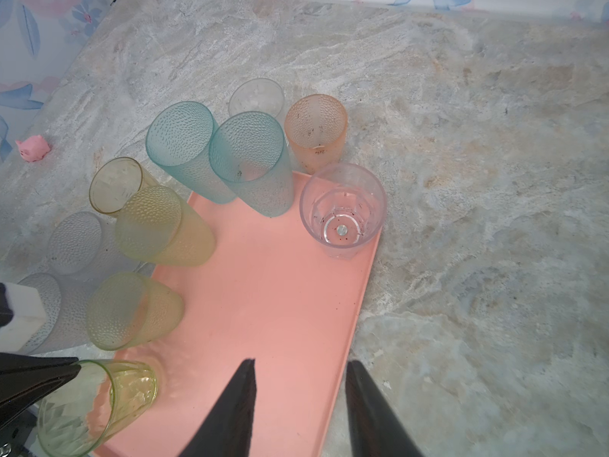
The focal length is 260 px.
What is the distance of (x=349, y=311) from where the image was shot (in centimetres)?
30.3

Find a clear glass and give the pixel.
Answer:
[342,206]

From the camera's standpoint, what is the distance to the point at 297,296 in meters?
0.317

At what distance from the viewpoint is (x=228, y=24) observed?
49.2 cm

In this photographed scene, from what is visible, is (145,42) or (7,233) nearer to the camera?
(7,233)

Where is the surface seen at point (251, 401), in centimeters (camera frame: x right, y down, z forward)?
(-1.8, 5.4, 8.5)

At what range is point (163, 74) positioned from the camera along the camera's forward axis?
1.565ft

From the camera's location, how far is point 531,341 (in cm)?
27.3

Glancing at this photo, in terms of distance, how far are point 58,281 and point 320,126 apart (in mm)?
336

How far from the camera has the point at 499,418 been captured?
257mm

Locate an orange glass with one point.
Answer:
(316,127)

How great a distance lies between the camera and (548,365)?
265mm

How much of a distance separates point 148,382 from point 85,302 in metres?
0.111

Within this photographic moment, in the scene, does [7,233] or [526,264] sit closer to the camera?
[526,264]

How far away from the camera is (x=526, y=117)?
1.141 ft

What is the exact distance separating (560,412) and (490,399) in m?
0.060

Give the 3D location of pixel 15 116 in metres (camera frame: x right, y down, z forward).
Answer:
(-0.604, -0.220, 0.525)

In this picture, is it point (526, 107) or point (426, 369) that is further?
point (526, 107)

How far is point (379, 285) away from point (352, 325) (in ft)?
0.183
